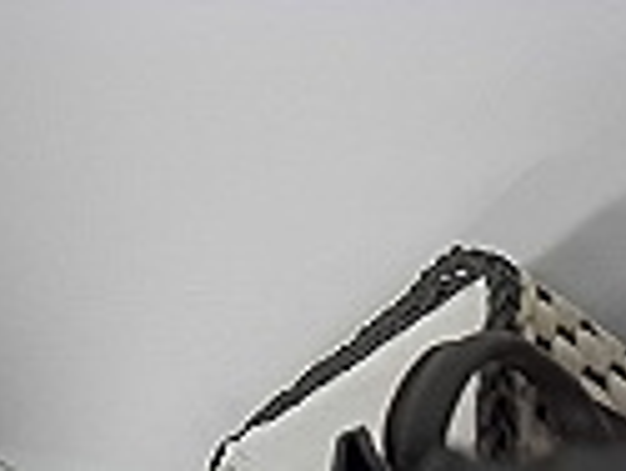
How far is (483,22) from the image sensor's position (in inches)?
8.82

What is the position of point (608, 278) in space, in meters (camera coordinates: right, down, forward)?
(0.192, 0.028, 0.282)

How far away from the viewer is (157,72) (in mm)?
320

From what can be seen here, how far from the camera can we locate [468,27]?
0.747ft

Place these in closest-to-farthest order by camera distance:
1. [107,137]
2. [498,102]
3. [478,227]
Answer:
[498,102], [478,227], [107,137]

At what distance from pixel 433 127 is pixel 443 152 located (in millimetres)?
18

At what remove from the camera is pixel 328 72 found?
269 millimetres

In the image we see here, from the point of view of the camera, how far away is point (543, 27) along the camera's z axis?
214mm

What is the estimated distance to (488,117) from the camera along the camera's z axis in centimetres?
24.8

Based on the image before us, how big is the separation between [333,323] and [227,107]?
0.704ft

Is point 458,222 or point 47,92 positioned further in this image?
point 47,92

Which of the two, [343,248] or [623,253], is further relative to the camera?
[343,248]

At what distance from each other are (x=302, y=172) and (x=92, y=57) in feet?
0.621

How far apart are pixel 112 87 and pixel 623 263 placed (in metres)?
0.386

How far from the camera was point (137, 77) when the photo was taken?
33.1cm

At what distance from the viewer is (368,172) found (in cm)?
29.8

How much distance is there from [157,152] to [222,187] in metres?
0.066

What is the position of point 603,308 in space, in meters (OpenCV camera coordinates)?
(0.197, 0.049, 0.295)

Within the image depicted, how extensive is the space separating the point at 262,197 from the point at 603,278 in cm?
24.5

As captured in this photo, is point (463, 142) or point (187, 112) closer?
point (463, 142)

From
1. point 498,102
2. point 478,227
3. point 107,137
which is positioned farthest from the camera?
point 107,137

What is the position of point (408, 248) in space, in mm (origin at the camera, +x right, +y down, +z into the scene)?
(70, 9, 323)

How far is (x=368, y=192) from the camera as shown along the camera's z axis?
12.12 inches
